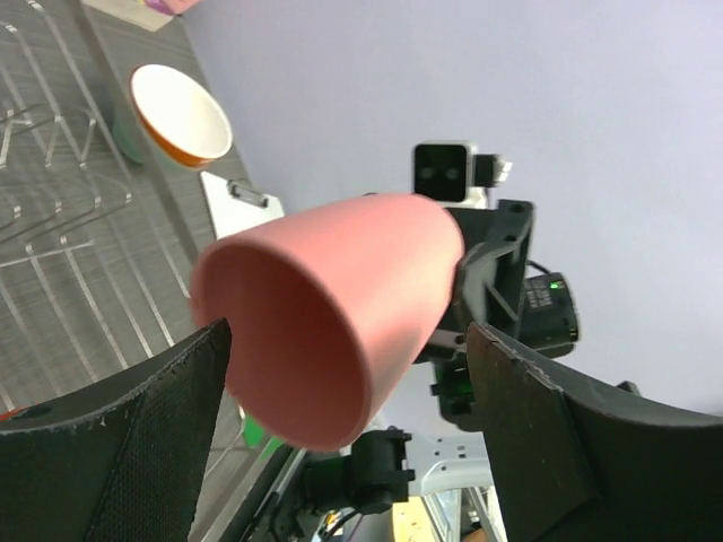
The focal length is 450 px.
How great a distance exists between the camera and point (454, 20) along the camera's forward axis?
0.683 metres

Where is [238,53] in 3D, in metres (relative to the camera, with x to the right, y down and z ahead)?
(-0.215, -0.382, 0.766)

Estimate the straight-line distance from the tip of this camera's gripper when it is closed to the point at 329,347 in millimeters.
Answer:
35

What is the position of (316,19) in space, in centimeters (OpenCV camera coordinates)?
(-7.5, -41.8, 72.5)

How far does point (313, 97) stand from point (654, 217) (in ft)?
1.930

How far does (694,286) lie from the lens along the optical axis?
701 millimetres

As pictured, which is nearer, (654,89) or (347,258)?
(347,258)

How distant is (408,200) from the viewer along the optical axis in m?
0.192

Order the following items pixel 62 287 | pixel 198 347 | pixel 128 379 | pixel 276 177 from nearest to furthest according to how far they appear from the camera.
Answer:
pixel 128 379, pixel 198 347, pixel 62 287, pixel 276 177

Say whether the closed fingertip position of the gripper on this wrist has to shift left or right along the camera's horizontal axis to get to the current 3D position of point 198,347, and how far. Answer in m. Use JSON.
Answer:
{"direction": "left", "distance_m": 0.041}

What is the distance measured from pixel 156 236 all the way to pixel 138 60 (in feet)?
0.828

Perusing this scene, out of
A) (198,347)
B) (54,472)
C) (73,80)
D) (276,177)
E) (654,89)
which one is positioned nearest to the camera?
(54,472)

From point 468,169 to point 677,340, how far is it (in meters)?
0.637

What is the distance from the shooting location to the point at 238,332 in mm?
167

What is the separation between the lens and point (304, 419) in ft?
0.523

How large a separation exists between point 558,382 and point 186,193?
56.0 cm

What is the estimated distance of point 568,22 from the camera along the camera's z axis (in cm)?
64.8

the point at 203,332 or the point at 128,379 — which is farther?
the point at 203,332

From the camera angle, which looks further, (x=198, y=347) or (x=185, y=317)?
(x=185, y=317)

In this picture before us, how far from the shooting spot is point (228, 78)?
2.558 ft

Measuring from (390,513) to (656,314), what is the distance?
56.7 centimetres

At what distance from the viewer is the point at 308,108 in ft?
2.510

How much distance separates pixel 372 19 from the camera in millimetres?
708

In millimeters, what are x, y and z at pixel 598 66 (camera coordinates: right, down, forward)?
(352, -310, 655)

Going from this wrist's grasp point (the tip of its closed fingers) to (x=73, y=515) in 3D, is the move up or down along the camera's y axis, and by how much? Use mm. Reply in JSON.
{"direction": "down", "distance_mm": 18}

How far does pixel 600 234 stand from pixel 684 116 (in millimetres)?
202

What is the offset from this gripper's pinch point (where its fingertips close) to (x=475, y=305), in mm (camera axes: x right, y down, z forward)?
(56, -3, 58)
